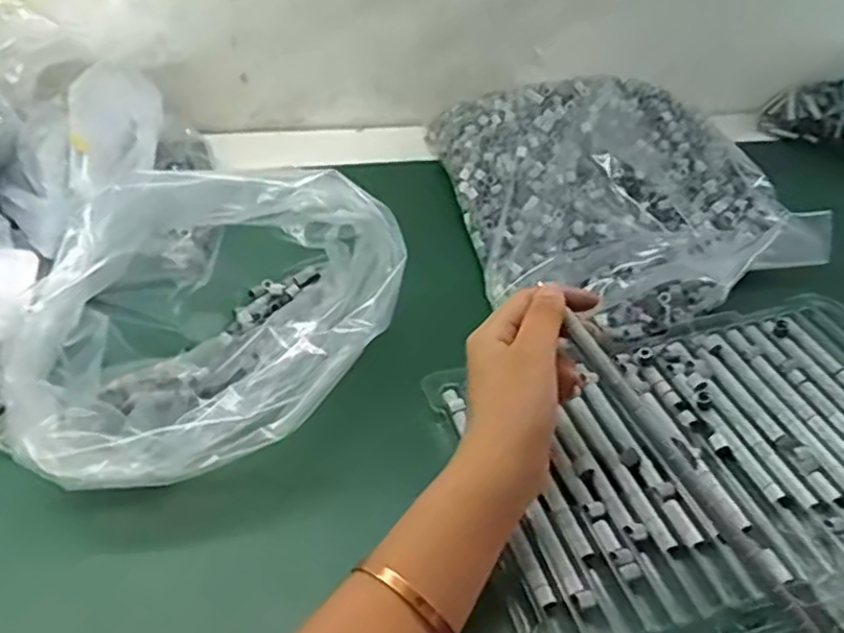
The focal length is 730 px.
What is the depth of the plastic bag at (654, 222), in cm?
57.8
